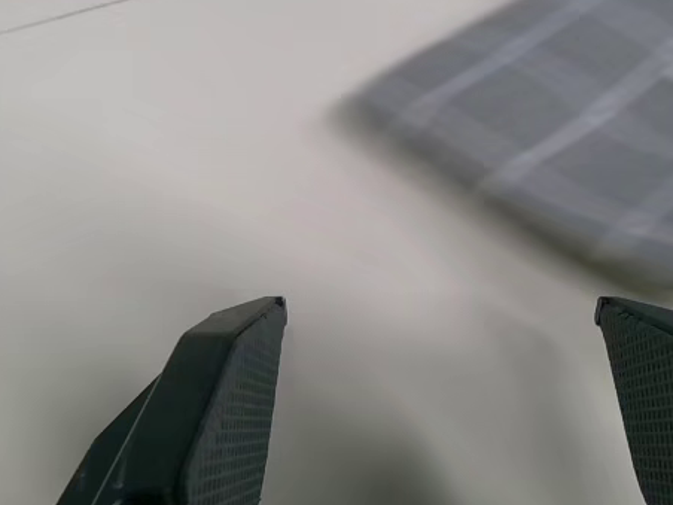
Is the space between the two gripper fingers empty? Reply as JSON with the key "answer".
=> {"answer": "yes"}
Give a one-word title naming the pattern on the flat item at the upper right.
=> Plaid
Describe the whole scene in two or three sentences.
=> Two dark gripper fingers with textured inner faces reach in from the bottom of the view over a smooth, pale surface. A flat grey item with lighter crossing stripes lies at the upper right, slightly out of focus. The rest of the surface is mostly bare, with soft shadows.
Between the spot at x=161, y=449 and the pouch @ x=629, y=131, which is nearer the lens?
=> spot at x=161, y=449
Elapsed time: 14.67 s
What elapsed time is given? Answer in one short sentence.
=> The elapsed time is 14.67 s.
